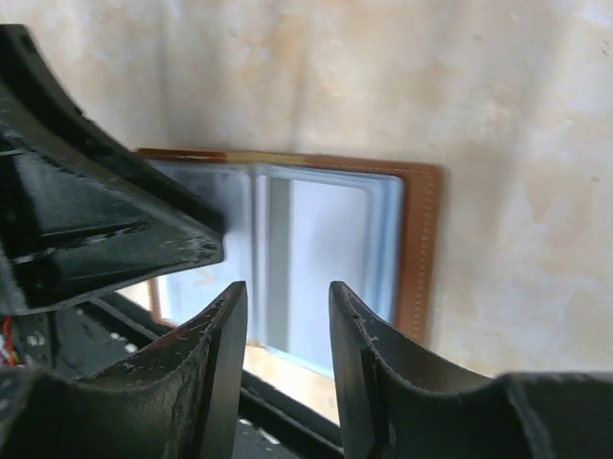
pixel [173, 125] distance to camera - 22.1 cm
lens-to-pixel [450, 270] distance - 16.1 cm
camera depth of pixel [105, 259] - 16.7 cm
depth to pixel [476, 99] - 14.3 cm
